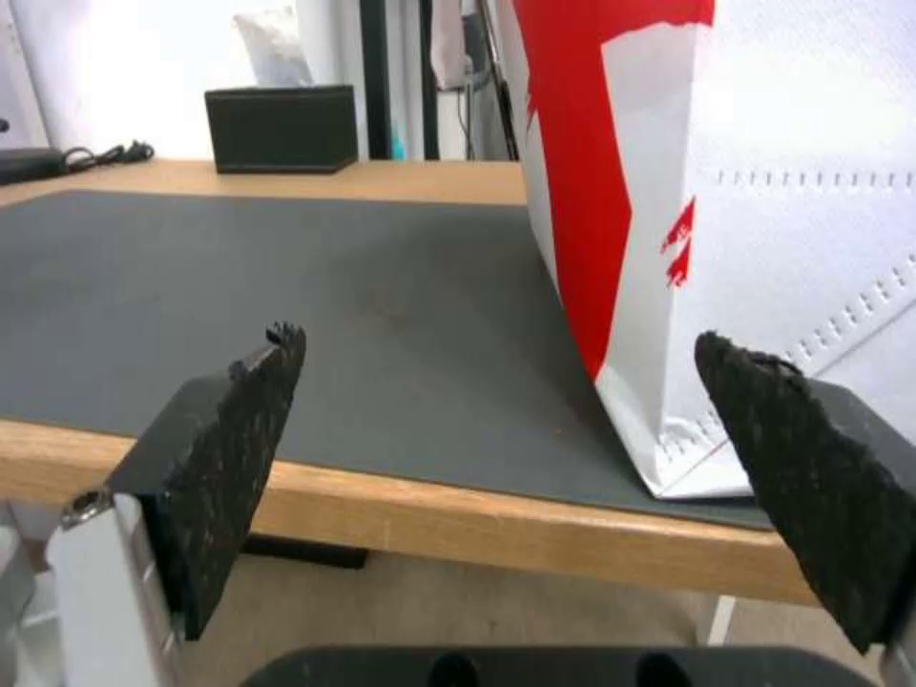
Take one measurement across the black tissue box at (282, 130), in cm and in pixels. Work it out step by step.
Actual size ~ 22.4 cm
Opposite edges: (211, 132), (355, 128)
Size in the image = sqrt((355 - 211)**2 + (132 - 128)**2) = 144 px
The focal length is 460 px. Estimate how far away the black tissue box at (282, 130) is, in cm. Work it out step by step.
Depth = focal length * actual size / size in the image = 460 * 22.4 / 144 = 71.6 cm
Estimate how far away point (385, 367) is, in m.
0.285
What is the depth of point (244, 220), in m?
0.528
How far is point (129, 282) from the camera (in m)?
0.394
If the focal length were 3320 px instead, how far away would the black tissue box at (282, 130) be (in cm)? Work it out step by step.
Depth = focal length * actual size / size in the image = 3320 * 22.4 / 144 = 516.4 cm
